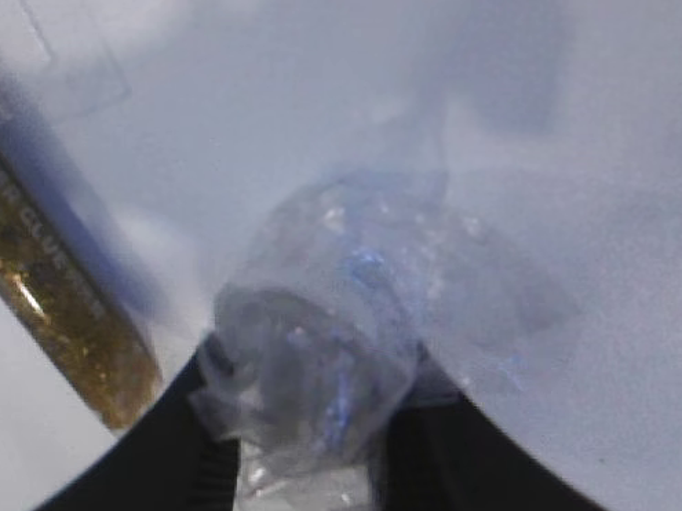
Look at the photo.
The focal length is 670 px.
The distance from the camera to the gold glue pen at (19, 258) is 11.7 centimeters.
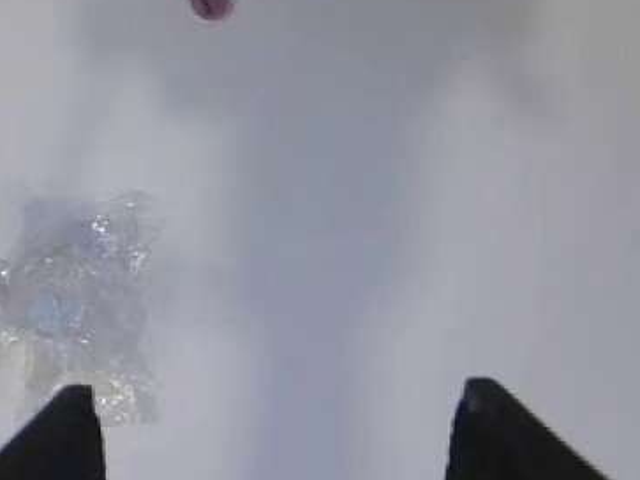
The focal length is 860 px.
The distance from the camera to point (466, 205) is 35.0 centimeters.
